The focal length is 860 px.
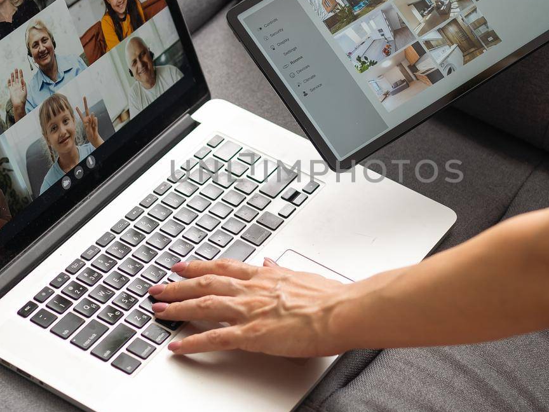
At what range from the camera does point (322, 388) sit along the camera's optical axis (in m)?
0.91

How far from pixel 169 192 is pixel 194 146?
0.09 metres

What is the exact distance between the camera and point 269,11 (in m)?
1.00

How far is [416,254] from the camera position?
980 millimetres

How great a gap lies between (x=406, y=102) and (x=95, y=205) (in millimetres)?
388

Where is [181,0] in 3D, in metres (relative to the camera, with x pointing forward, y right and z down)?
(1.30, -0.14, -0.31)

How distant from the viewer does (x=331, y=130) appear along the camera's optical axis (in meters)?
1.01

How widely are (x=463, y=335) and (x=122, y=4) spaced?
21.5 inches

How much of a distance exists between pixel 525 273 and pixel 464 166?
536 mm

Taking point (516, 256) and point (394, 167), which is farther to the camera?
point (394, 167)

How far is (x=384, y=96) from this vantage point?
39.9 inches

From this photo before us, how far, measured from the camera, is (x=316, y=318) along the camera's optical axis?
0.82m

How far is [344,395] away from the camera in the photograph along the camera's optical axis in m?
0.90

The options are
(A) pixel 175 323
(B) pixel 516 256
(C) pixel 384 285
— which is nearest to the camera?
(B) pixel 516 256

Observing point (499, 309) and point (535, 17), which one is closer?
point (499, 309)

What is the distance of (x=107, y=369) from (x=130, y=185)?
10.0 inches

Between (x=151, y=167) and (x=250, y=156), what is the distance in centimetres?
12

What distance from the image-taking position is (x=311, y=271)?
37.7 inches

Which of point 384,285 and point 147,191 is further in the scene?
point 147,191

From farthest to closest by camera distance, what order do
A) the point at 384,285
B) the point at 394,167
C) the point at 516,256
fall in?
1. the point at 394,167
2. the point at 384,285
3. the point at 516,256

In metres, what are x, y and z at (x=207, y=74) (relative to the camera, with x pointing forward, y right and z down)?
(1.25, -0.10, -0.19)

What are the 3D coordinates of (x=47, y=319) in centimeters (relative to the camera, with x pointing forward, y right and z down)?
(90, -23, 12)

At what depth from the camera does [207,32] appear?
134 centimetres
